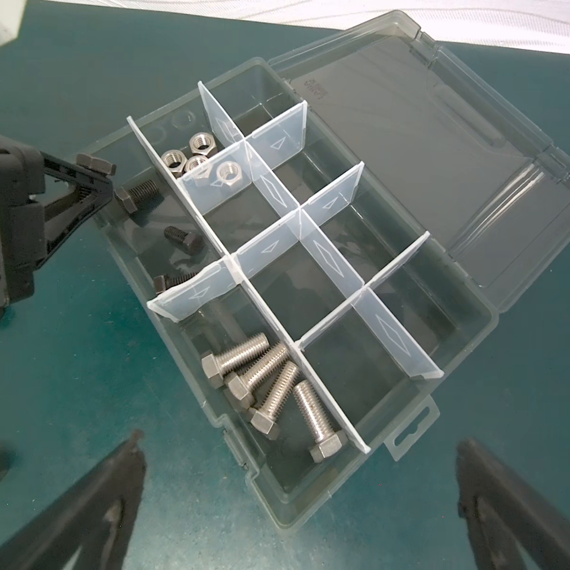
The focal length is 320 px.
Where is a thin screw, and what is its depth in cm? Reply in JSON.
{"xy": [185, 238], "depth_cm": 28.6}
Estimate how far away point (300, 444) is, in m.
0.239
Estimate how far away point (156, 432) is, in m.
0.239
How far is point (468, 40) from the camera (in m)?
0.397
